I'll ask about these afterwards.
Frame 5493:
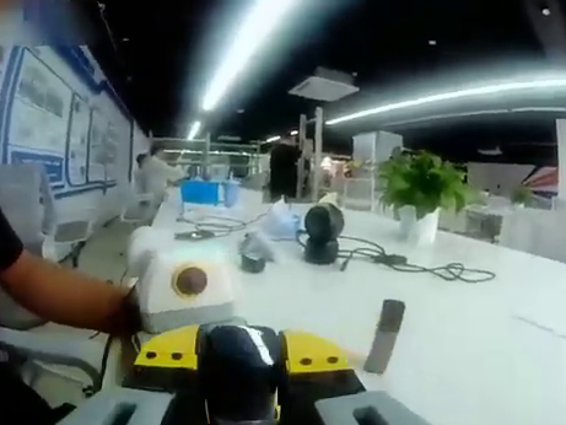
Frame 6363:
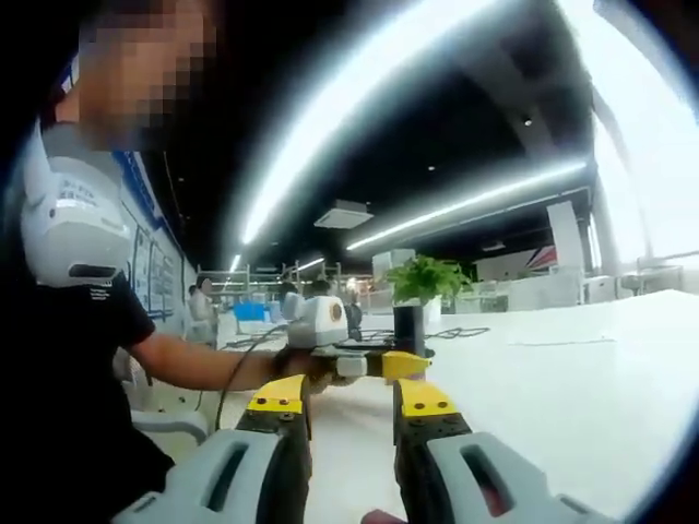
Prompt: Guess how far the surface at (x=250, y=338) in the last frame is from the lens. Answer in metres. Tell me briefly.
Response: Roughly 0.87 m from the viewpoint.

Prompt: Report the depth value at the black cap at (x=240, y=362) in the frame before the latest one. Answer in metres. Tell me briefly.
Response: About 0.08 m.

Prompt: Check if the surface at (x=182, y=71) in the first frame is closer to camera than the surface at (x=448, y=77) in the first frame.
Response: No.

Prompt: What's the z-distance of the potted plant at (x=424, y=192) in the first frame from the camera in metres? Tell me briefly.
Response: Depth: 0.74 m.

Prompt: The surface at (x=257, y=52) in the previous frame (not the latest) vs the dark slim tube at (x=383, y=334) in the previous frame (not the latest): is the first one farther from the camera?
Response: Yes.

